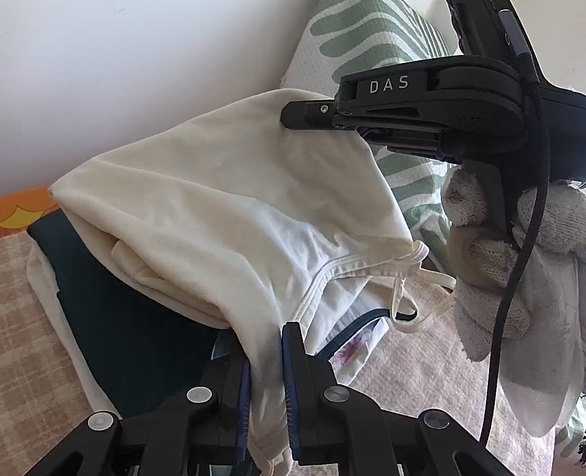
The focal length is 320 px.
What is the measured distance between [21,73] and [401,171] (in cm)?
51.8

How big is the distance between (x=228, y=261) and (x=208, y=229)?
2.1 cm

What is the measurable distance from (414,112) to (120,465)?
6.18 inches

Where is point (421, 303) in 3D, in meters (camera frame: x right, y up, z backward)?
(0.155, -0.076, -0.359)

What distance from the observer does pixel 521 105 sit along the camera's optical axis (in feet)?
0.30

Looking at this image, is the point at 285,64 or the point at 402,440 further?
the point at 285,64

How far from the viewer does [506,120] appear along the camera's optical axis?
9.7 centimetres

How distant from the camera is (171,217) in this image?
0.14 metres

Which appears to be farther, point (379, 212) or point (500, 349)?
point (379, 212)

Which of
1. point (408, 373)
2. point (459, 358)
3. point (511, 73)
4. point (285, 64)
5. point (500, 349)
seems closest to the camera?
point (511, 73)

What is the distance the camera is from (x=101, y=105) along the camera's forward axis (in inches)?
12.80

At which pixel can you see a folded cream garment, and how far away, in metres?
[232,210], 0.152 metres

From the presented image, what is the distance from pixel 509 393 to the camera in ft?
0.42

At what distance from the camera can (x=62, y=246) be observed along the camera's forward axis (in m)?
0.15

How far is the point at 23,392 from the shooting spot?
0.12 metres

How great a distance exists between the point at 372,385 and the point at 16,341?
271mm

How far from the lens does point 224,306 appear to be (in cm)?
11.5

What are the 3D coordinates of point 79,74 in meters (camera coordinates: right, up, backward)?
(-0.240, 0.192, -0.277)
